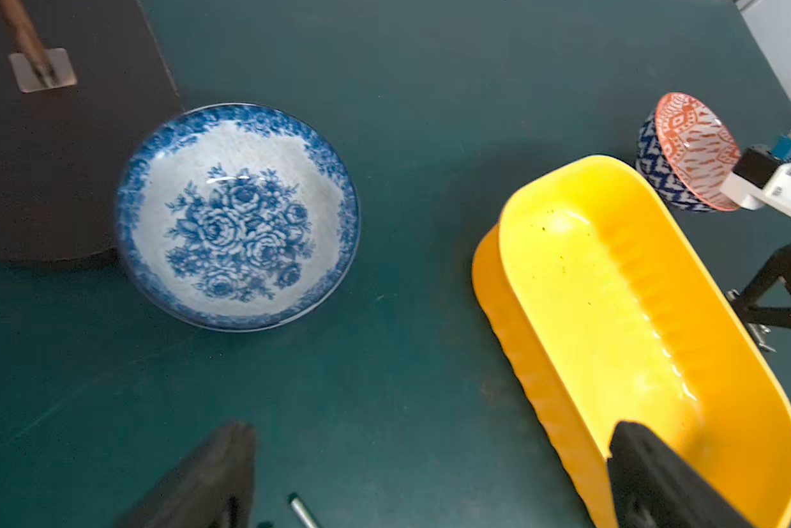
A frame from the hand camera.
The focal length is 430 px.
**Right or left: which way to slide the gripper toward the blue flowered bowl seen at (237, 202)?**
left

**Looking at the image, how far left or right of the fingertips is the orange-patterned bowl seen at (689, 154) (centimeters)?**
26.0 right

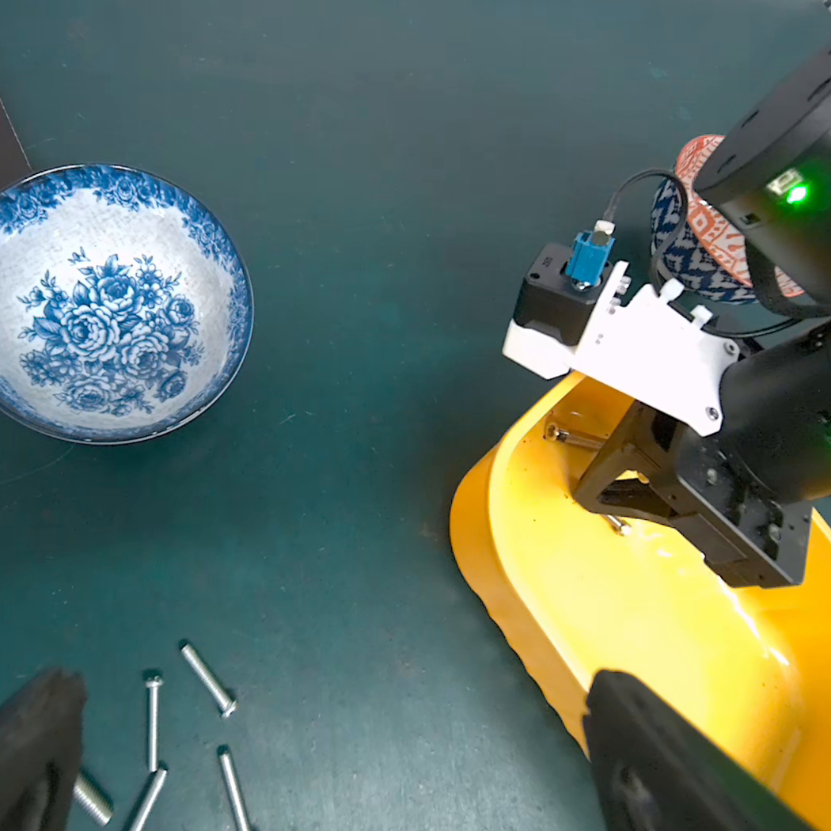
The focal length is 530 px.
**Right or left: which way to slide the gripper toward the long screw seen at (151, 681)?**
left

**Looking at the image, how far left or right of the fingertips is the thin screw seen at (188, 651) (centimeters)?**
6.4 left

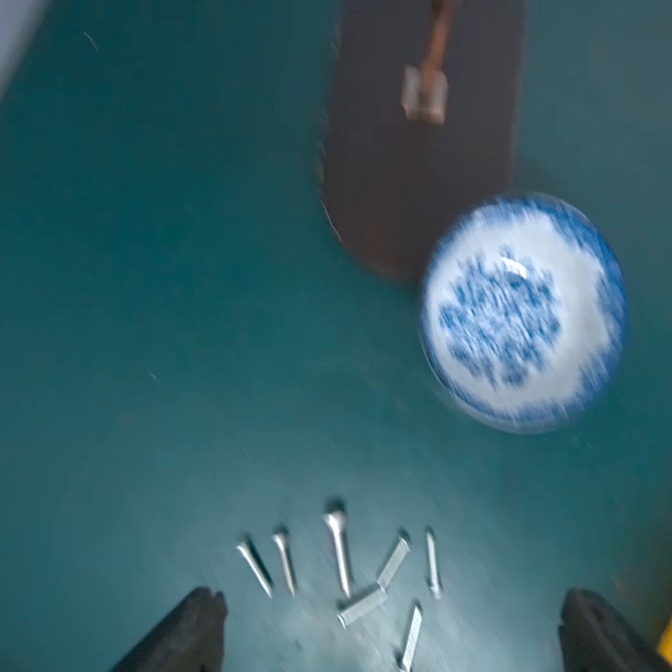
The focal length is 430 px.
**Right or left: which way to slide the gripper toward the blue-and-white bowl seen at (522, 292)?**
right

**Looking at the image, how far left or right of the fingertips is the thin screw seen at (244, 546) (centimeters)?**
9.5 left

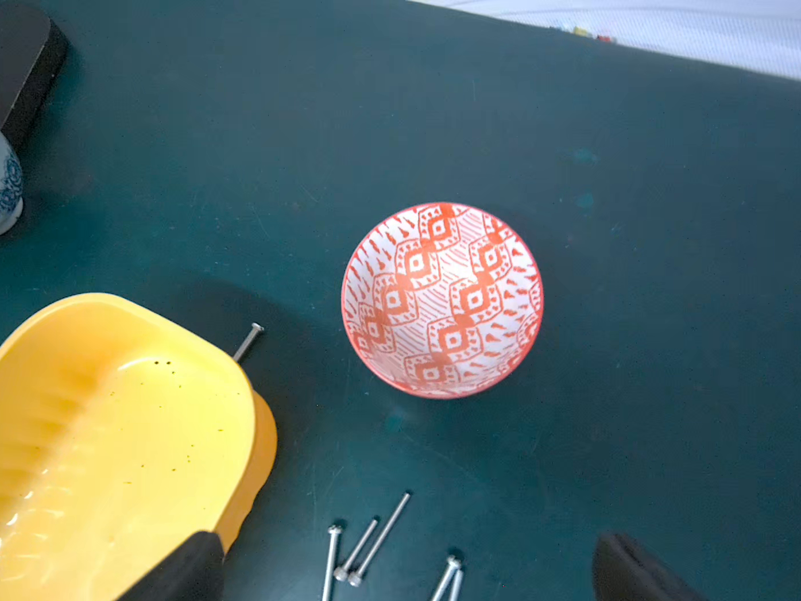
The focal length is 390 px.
**Right or left: which way to slide the gripper toward the orange-patterned bowl seen at (441, 278)?**
right

**Looking at the image, how far left or right of the fingertips is the short screw seen at (333, 530) (centimeters)?**
4.1 left

